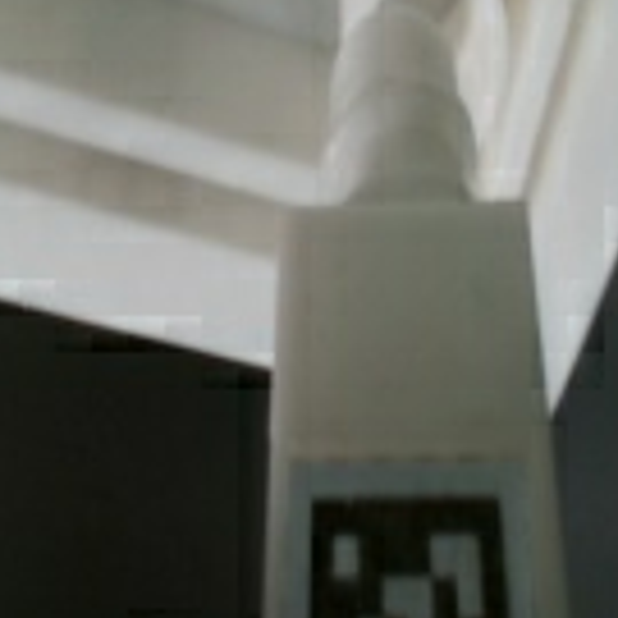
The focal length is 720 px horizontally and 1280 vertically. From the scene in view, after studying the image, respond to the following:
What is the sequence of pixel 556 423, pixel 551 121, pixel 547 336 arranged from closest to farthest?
pixel 551 121 → pixel 547 336 → pixel 556 423

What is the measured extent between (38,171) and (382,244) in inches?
4.11

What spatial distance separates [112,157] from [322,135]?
0.05 meters

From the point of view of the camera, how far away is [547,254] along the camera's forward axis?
6.28 inches

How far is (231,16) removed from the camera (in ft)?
0.55

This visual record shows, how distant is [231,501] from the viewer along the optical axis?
24.2 cm

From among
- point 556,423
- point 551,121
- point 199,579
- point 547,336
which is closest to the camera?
point 551,121

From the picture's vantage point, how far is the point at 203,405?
223mm

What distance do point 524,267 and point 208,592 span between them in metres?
0.21

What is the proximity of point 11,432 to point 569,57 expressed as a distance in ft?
0.57

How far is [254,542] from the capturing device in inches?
9.88

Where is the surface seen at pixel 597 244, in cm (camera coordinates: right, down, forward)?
(6.4, -0.8, 15.7)

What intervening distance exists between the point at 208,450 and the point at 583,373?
117 mm

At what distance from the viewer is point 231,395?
221 mm

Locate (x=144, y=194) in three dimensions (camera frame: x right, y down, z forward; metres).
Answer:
(-0.036, -0.014, 0.160)

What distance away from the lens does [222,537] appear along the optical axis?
250 millimetres

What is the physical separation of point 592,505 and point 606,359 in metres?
0.04

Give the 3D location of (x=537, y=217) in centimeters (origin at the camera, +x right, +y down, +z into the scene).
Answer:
(5.0, -1.1, 15.6)

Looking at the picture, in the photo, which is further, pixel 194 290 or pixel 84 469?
pixel 84 469

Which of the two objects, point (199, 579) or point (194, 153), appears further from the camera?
point (199, 579)

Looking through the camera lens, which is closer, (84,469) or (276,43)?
(276,43)

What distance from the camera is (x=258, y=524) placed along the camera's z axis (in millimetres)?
247

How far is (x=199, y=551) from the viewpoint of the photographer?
9.97 inches
